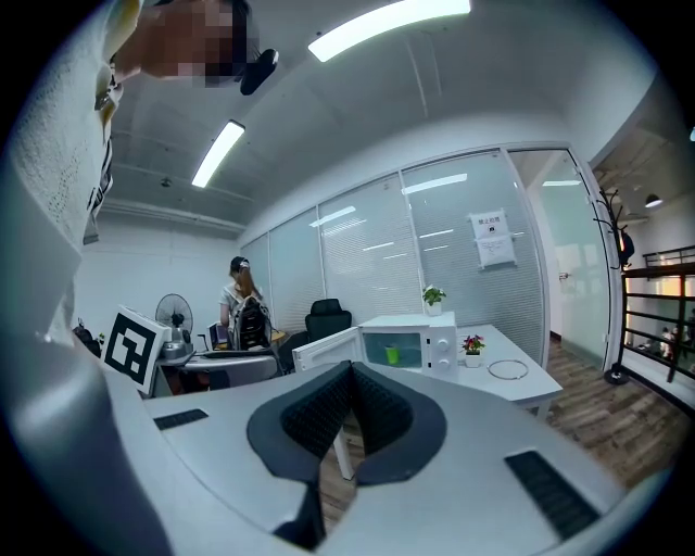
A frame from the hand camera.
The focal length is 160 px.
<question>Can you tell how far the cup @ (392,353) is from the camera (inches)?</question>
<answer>Its depth is about 29 inches.</answer>
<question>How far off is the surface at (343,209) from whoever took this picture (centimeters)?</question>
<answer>Its depth is about 194 centimeters.</answer>
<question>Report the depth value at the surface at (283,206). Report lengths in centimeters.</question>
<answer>Looks like 252 centimeters.</answer>
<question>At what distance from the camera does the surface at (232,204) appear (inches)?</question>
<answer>Roughly 128 inches from the viewpoint.</answer>
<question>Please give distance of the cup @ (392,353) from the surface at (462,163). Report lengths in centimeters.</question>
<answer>186 centimeters or so.</answer>
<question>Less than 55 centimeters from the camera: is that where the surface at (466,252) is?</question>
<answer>No.</answer>
